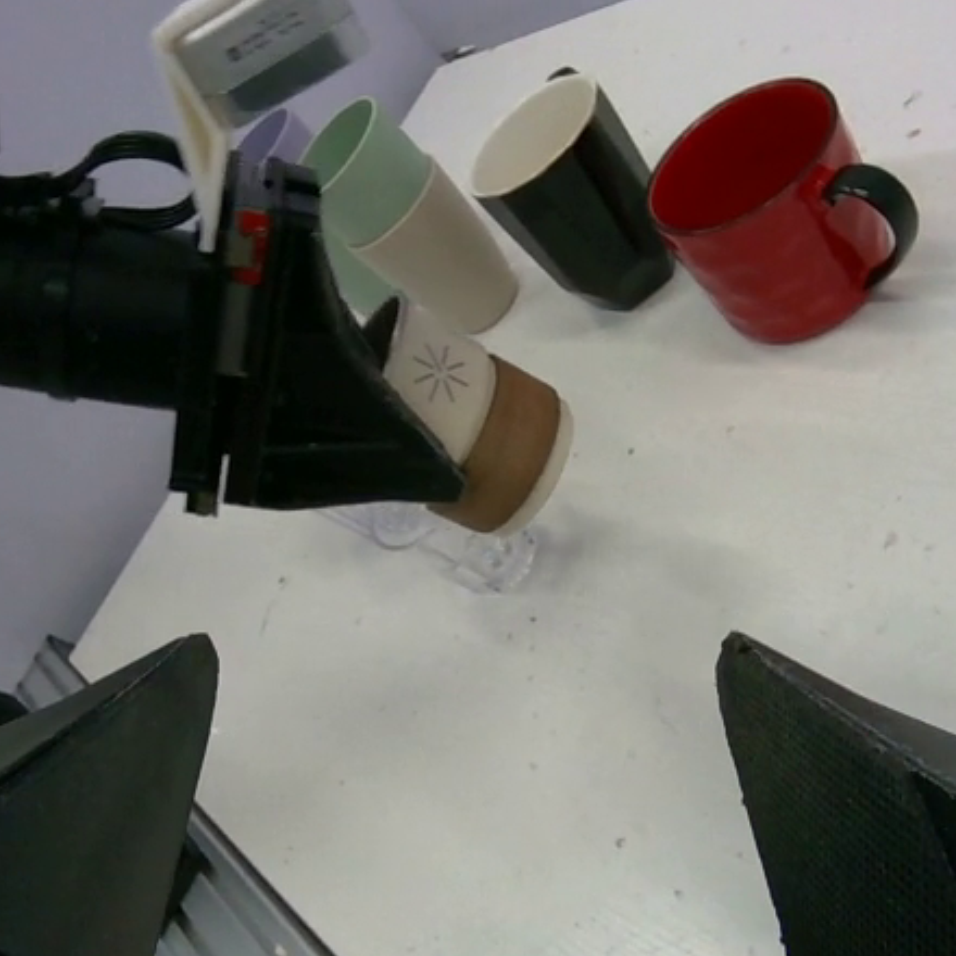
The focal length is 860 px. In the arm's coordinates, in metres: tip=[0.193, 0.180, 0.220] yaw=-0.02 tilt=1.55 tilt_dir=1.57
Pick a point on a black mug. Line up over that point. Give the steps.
Black mug: pixel (561, 172)
Where the gripper would land: (871, 887)
Error right in the picture ≈ -0.024 m
Error up in the picture ≈ 0.318 m
Picture right, in the arm's axes = (cos(yaw), sin(yaw)) = (cos(-0.02), sin(-0.02)) = (1.000, -0.020)
Picture up, in the arm's axes = (-sin(yaw), cos(yaw)) = (0.020, 1.000)
Move = error right × picture right + error up × picture up = -0.024 × (1.000, -0.020) + 0.318 × (0.020, 1.000) = (-0.018, 0.318) m
Goal = tip + move = (0.193, 0.180) + (-0.018, 0.318) = (0.175, 0.498) m
Distance to move = √((-0.018)² + 0.318²) = 0.319 m
Lined up to begin with (within 0.02 m)? 0.319 ≥ 0.02, so no
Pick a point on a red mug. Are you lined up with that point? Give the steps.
Red mug: pixel (768, 205)
Where the gripper would land: (871, 887)
Error right in the picture ≈ 0.054 m (measured parallel to the ground, though from here the point appears left of the landing spot)
Error up in the picture ≈ 0.235 m
Picture right, in the arm's axes = (cos(yaw), sin(yaw)) = (cos(-0.02), sin(-0.02)) = (1.000, -0.020)
Picture up, in the arm's axes = (-sin(yaw), cos(yaw)) = (0.020, 1.000)
Move = error right × picture right + error up × picture up = 0.054 × (1.000, -0.020) + 0.235 × (0.020, 1.000) = (0.059, 0.234) m
Goal = tip + move = (0.193, 0.180) + (0.059, 0.234) = (0.252, 0.414) m
Distance to move = √(0.059² + 0.234²) = 0.241 m
Lined up (within 0.02 m)? 0.241 ≥ 0.02, so no
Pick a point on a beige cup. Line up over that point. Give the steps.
Beige cup: pixel (439, 255)
Where the gripper would land: (871, 887)
Error right in the picture ≈ -0.133 m
Error up in the picture ≈ 0.381 m
Picture right, in the arm's axes = (cos(yaw), sin(yaw)) = (cos(-0.02), sin(-0.02)) = (1.000, -0.020)
Picture up, in the arm's axes = (-sin(yaw), cos(yaw)) = (0.020, 1.000)
Move = error right × picture right + error up × picture up = -0.133 × (1.000, -0.020) + 0.381 × (0.020, 1.000) = (-0.125, 0.384) m
Goal = tip + move = (0.193, 0.180) + (-0.125, 0.384) = (0.068, 0.564) m
Distance to move = √((-0.125)² + 0.384²) = 0.404 m
Lined up to begin with (within 0.02 m)? 0.404 ≥ 0.02, so no
